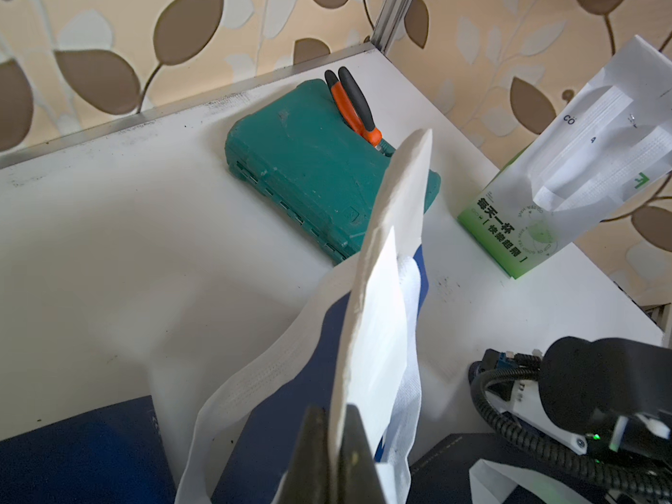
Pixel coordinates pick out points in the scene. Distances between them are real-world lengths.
(1) How far apart, point to point, are pixel (x=300, y=72) and pixel (x=166, y=400)? Reply in plain English.
Solution: roughly 50.8 cm
(2) If you measured straight from pixel (x=258, y=43) to pixel (x=6, y=379) with a ruler, what would you get? Reply in plain English.
Solution: It comes to 47.4 cm.
(3) Which one is more distant from the lens: pixel (x=358, y=203) or pixel (x=258, y=43)? Reply in plain English.
Solution: It would be pixel (x=258, y=43).
(4) Which is farther out, pixel (x=6, y=379) or pixel (x=295, y=95)? Reply in plain English.
Solution: It's pixel (x=295, y=95).
(5) farther from camera: pixel (x=154, y=38) or pixel (x=166, y=400)? Reply in plain English.
Solution: Pixel (x=154, y=38), it's more distant.
(6) What's the camera's distance to pixel (x=300, y=72)? Reply in plain English.
Solution: About 55.7 cm from the camera.
